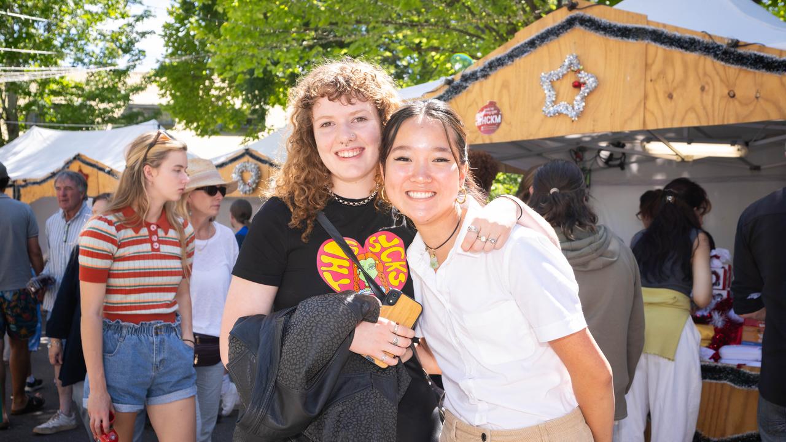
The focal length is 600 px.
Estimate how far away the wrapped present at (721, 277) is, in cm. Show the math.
Opposite edges: (725, 263), (726, 291)
Actual span ~ 24.3 cm
Apparent span = sqrt((726 - 725)**2 + (291 - 263)**2) = 28 px
Distance from the camera = focal length * actual span / apparent span = 600 * 24.3 / 28 = 520.7 cm
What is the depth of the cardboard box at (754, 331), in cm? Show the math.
Opposite edges: (752, 319), (752, 344)
Actual span ~ 19.2 cm
Apparent span = 344 - 319 = 25 px
Distance from the camera = focal length * actual span / apparent span = 600 * 19.2 / 25 = 460.8 cm
